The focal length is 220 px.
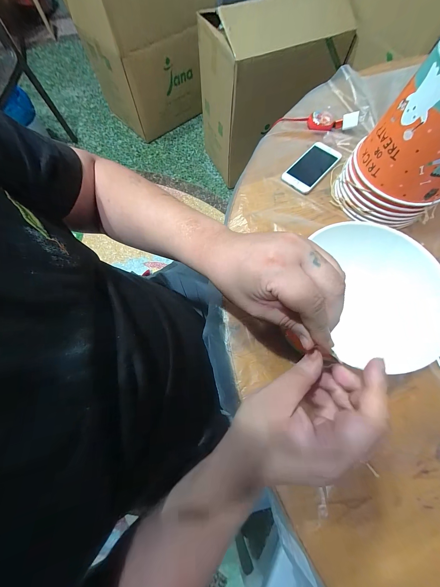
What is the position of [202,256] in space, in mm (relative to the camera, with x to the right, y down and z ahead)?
(-19, -39, 227)

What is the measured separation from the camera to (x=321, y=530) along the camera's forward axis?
259 millimetres

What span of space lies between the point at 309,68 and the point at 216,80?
1.356 feet

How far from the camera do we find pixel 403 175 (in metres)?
0.308

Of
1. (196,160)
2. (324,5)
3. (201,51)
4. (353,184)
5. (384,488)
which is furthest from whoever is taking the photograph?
(196,160)

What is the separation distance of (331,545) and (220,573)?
3.166 ft

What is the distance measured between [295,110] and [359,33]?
84.6cm

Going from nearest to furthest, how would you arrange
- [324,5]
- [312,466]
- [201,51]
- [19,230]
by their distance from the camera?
[312,466]
[19,230]
[324,5]
[201,51]

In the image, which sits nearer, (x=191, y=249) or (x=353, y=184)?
(x=191, y=249)

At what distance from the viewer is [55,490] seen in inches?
9.88

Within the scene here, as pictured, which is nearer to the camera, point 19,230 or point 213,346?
point 19,230

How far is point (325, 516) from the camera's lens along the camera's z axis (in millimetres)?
263

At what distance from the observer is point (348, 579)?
0.243 m

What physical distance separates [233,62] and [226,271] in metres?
1.062

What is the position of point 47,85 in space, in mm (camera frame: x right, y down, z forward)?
(-1354, -1633, 1693)

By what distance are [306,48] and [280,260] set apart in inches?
46.68

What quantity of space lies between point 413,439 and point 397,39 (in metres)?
1.487

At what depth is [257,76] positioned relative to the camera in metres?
0.892

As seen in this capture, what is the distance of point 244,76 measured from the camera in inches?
34.96

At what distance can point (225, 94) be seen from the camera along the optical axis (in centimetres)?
101.8

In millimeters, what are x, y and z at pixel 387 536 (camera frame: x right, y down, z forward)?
(198, 288, 255)

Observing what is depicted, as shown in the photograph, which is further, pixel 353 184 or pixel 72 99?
pixel 72 99

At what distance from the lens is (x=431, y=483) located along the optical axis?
27.3 centimetres
